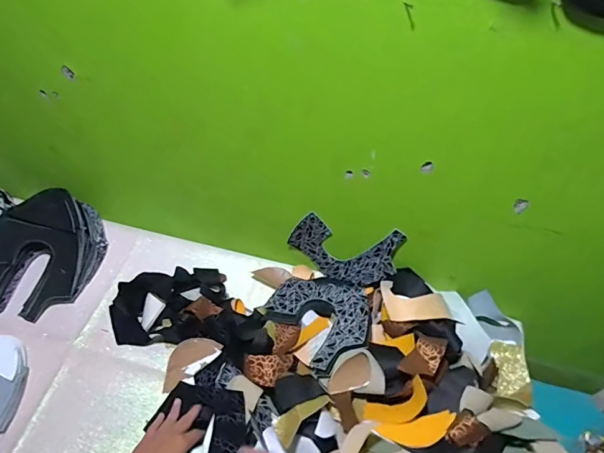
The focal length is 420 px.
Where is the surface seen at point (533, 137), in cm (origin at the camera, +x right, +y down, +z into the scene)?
(35.3, -13.5, 66.0)

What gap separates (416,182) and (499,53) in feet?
0.772

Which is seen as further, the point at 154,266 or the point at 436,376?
the point at 154,266

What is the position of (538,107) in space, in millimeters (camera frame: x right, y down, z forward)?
(348, -173, 639)

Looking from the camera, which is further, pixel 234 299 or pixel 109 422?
pixel 234 299

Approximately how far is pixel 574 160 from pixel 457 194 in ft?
0.571

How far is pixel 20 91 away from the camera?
0.967 metres

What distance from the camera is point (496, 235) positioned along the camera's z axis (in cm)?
75.3

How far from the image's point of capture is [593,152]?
64.2 centimetres

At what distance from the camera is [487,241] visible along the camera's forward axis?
2.502 ft

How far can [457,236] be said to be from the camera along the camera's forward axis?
0.774 metres

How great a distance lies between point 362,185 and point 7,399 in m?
0.682

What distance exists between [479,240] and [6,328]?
0.845 meters

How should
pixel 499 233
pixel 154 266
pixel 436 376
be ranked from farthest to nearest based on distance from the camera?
pixel 154 266 → pixel 499 233 → pixel 436 376

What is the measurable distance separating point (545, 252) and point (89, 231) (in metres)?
0.839

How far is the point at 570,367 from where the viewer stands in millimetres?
838

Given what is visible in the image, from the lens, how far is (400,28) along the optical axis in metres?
0.578

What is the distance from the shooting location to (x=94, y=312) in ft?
2.455

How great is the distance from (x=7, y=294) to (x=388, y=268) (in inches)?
27.65

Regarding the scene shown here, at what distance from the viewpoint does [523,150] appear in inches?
26.63

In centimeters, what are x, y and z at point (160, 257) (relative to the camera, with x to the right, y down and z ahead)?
(-29.2, 6.5, 85.1)

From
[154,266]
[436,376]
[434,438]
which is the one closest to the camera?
[434,438]

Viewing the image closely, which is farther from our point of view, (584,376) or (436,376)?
(584,376)
